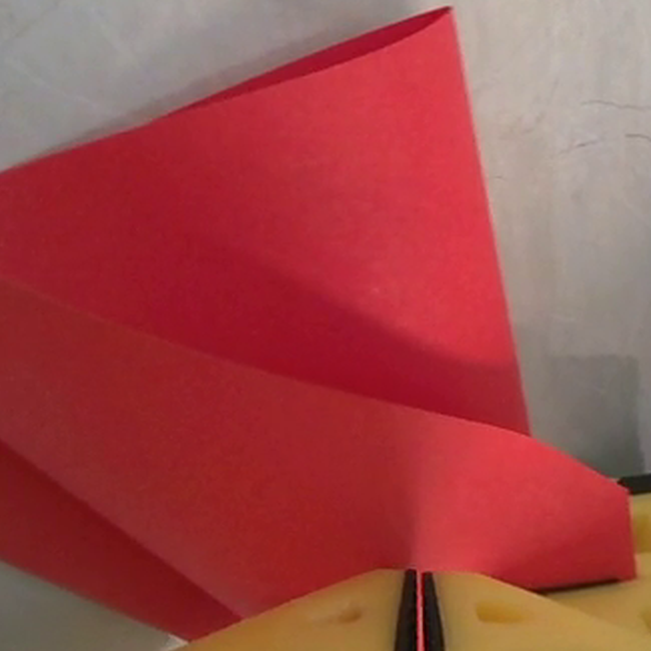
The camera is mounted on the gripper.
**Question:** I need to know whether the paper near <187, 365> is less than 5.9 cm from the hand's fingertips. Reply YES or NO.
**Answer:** YES.

